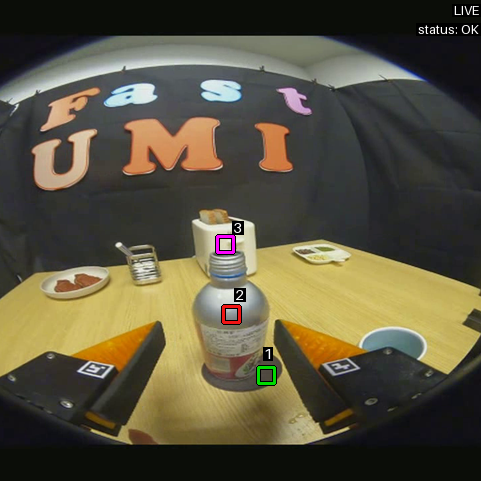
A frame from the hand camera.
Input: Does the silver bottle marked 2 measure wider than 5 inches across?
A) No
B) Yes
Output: A
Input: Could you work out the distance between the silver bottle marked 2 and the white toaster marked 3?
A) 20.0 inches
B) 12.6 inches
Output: B
